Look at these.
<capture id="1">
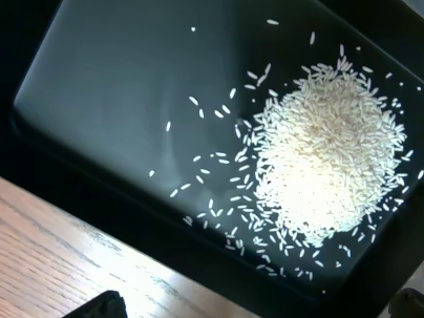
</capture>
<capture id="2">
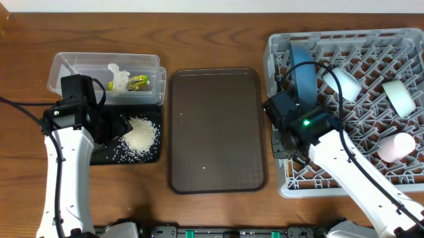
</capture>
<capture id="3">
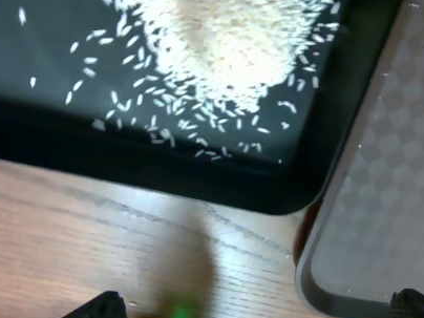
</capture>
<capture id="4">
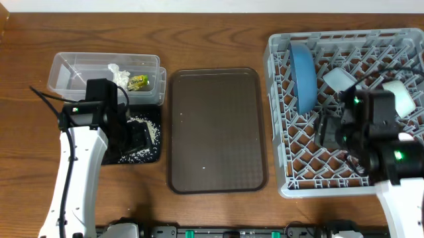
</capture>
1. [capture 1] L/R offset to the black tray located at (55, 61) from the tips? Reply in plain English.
11.9 cm left, roughly.
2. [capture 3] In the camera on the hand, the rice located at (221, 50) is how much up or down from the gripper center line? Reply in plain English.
Target offset 5.7 cm up.
